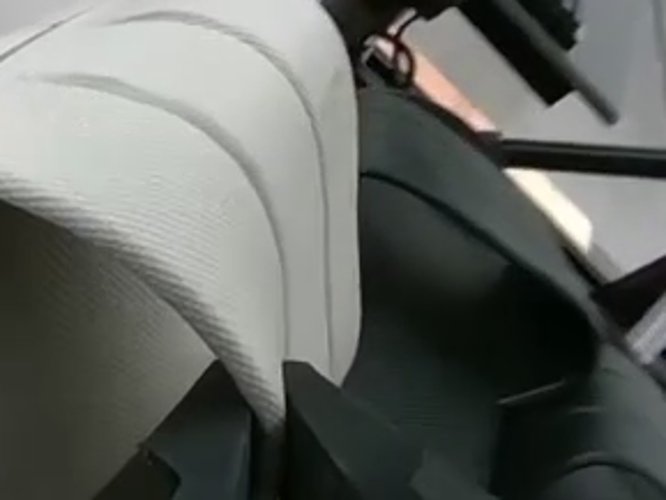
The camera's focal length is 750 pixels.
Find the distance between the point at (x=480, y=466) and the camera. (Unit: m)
0.238 m
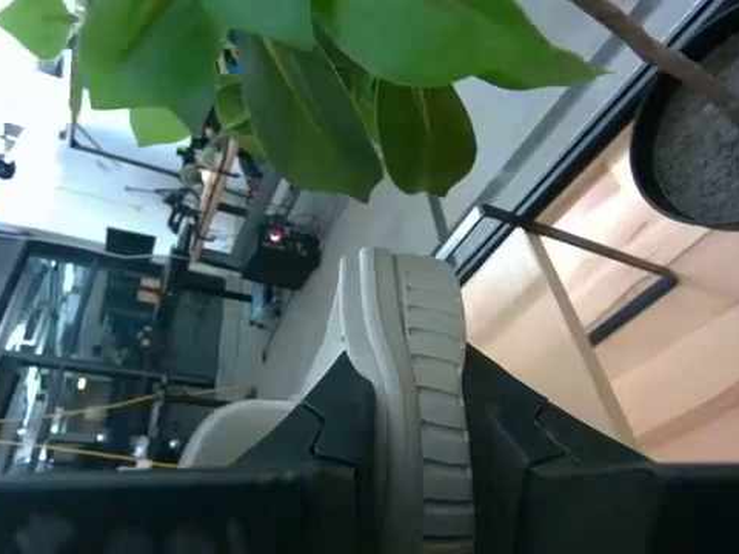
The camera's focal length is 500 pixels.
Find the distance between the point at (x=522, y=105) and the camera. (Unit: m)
2.009 m
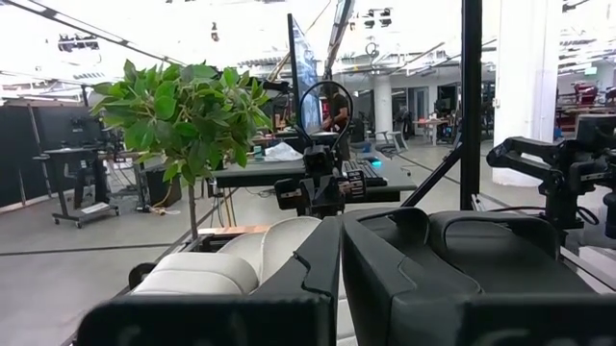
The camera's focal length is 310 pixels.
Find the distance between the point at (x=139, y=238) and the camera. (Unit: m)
2.698 m
